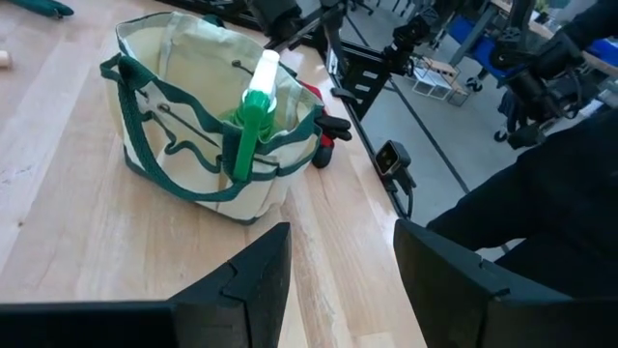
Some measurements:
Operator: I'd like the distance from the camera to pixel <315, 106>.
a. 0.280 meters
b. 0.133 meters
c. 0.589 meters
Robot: a
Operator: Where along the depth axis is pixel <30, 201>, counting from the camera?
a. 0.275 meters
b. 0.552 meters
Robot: a
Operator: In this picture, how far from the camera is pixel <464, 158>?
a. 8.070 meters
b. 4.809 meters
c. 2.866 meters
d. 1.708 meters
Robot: c
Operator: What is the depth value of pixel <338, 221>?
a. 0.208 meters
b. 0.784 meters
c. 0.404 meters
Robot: c
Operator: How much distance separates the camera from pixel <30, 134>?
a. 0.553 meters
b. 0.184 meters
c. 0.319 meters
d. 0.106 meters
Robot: c
